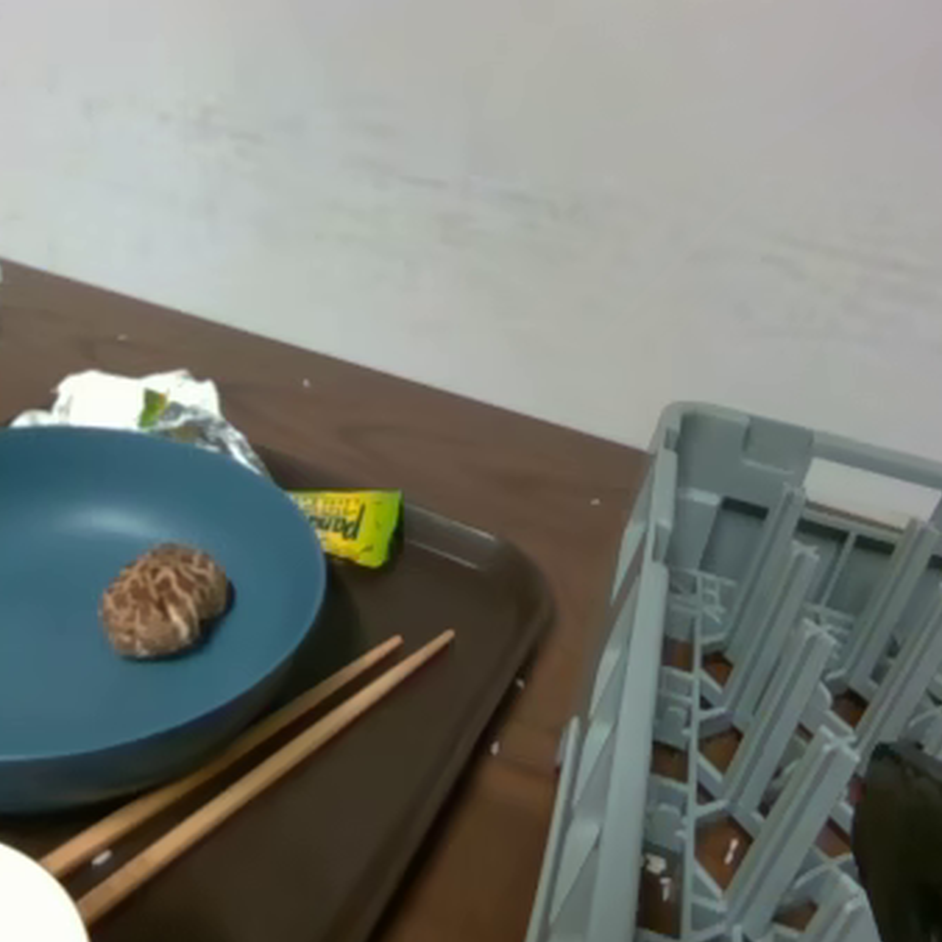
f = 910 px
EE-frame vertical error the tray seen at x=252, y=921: Down 155 mm.
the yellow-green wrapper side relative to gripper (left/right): Left.
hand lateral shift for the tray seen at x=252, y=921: Left 43 mm.
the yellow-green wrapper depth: 459 mm.
